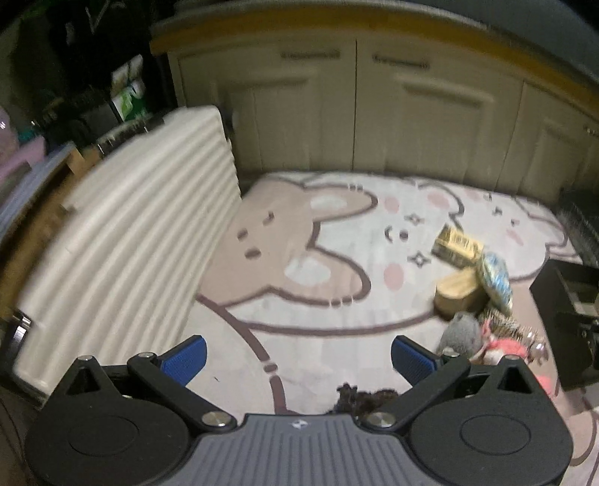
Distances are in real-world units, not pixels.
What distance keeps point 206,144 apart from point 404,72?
1.248 ft

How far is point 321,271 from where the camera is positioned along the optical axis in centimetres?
38.5

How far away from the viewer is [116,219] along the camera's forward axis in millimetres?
224

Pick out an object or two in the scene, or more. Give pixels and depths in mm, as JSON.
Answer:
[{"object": "rug", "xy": [337, 299], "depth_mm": 351}, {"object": "round tan wooden block", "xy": [462, 294], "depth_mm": 300}, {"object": "white ribbed panel", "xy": [139, 232], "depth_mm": 261}, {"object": "gold-and-dark printed box", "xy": [459, 245], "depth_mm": 368}]

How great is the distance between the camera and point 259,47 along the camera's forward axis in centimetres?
39.3

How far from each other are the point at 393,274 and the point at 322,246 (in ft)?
0.375

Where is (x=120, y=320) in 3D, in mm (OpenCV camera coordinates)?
(-180, 49, 239)

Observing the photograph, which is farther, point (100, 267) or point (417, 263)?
point (417, 263)

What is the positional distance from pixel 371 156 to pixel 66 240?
1.827ft

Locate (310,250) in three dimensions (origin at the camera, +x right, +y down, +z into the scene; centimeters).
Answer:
(1.8, -3.3, 41.6)

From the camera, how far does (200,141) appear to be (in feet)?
1.170

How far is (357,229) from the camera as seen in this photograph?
1.448 feet

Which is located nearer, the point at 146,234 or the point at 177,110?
the point at 146,234

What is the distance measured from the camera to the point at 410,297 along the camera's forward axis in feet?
1.127

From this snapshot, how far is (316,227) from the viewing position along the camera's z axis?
44.9 centimetres

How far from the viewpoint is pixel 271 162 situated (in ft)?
1.935

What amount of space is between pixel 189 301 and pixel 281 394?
0.634ft

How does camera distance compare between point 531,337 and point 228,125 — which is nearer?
point 531,337
